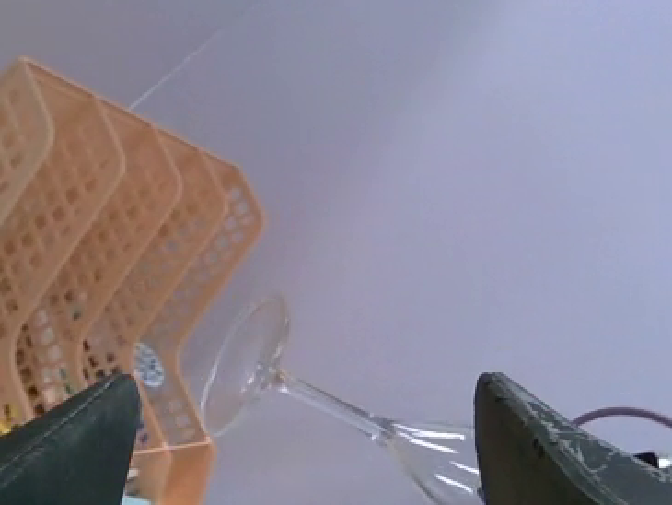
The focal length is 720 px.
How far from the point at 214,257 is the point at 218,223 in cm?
9.5

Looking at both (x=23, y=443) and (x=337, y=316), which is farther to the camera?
(x=337, y=316)

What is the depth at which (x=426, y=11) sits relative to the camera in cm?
86.3

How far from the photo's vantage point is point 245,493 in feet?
2.952

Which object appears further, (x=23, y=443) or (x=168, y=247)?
(x=168, y=247)

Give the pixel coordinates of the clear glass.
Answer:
[354, 419]

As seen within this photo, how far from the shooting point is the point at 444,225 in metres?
0.851

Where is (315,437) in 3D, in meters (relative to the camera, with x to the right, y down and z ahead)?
(-0.025, 0.227, 0.876)

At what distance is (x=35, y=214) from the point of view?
632mm

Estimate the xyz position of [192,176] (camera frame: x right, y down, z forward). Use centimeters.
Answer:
(-15.3, -8.1, 76.9)

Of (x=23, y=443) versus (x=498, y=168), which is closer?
(x=23, y=443)

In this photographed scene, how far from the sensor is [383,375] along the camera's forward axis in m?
0.866

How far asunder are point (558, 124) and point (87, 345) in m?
0.586

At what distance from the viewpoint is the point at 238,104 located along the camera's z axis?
0.943 meters

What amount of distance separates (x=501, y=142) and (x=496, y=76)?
0.078 meters

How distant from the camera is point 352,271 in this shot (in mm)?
884

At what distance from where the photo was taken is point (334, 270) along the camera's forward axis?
891mm

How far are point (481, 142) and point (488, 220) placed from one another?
9.1cm
